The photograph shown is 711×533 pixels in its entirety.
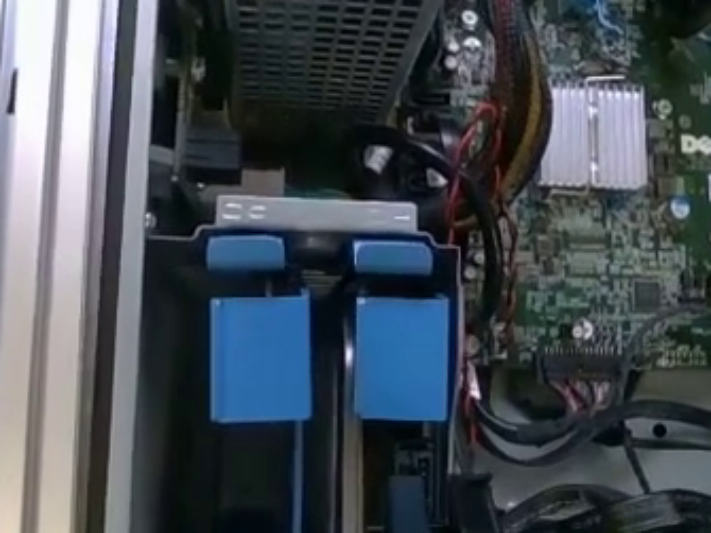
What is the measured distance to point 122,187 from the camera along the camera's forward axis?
0.168 meters

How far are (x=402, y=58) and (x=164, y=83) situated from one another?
2.80 inches

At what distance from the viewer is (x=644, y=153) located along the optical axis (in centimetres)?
33.2

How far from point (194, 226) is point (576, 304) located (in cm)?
17.7

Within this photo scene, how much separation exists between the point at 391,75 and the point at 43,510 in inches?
8.12

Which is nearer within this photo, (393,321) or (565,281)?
(393,321)

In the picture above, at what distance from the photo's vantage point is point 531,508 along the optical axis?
0.308 metres

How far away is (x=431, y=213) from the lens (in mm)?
274

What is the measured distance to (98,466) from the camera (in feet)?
0.536

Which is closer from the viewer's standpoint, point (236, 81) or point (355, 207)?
point (355, 207)

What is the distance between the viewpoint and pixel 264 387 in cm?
17.6

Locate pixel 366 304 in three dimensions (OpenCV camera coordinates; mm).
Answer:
(2, 8, 181)

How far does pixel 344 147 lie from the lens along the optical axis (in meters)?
0.301

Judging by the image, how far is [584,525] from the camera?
0.945 feet

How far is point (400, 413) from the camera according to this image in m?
0.178

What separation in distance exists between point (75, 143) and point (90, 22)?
0.052 metres

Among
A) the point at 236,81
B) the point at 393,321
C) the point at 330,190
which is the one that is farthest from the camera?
the point at 330,190

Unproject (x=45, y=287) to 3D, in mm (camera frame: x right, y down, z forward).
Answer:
(-120, 8, 327)

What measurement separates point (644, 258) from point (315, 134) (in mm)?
140

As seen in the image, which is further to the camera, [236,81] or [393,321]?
[236,81]

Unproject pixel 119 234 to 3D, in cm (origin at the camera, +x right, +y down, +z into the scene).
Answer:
(-4.6, -0.6, 16.7)

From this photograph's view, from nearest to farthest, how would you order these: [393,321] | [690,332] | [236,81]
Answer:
[393,321] < [236,81] < [690,332]

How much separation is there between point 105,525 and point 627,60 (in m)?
0.275
